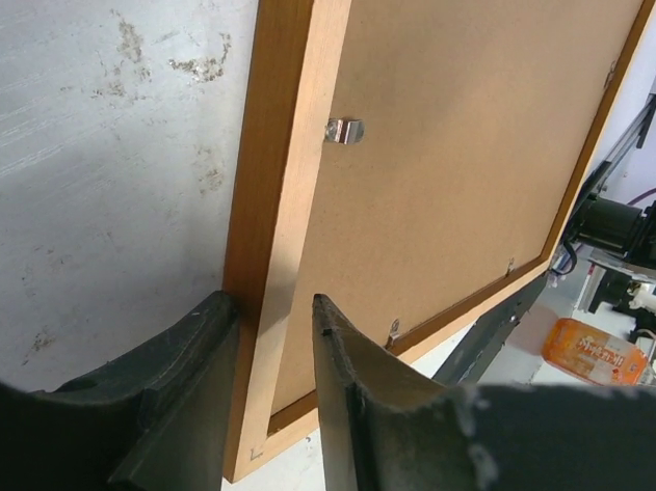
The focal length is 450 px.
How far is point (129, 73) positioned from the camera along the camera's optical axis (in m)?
0.10

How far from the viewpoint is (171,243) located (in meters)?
0.13

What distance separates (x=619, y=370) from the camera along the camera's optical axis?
838mm

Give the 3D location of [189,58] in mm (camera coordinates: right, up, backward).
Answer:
(-35, 47, -112)

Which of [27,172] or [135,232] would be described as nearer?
[27,172]

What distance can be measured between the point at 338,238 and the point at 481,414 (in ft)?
0.48

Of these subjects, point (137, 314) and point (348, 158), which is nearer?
point (137, 314)

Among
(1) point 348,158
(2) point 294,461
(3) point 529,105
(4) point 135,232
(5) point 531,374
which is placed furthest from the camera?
(5) point 531,374

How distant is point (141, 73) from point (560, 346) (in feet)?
3.18

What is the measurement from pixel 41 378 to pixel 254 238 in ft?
0.23

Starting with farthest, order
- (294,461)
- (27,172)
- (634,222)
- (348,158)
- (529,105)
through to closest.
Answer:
(634,222), (529,105), (294,461), (348,158), (27,172)

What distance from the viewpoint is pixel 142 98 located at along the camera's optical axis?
106 mm

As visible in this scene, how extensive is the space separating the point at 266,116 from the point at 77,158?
0.05 metres

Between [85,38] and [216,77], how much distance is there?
36 mm

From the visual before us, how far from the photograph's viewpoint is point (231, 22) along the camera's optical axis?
117 mm

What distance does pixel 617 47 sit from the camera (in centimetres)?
43.7

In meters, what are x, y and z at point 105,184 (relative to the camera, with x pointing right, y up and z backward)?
(-0.055, 0.015, -0.106)

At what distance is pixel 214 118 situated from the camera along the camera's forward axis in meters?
0.12

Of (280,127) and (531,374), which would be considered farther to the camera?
(531,374)

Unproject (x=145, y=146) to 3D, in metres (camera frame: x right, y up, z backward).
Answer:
(-0.047, 0.025, -0.111)

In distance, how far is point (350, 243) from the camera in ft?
0.62

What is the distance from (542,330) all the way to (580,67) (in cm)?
56.6

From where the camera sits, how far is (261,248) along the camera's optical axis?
0.14 meters
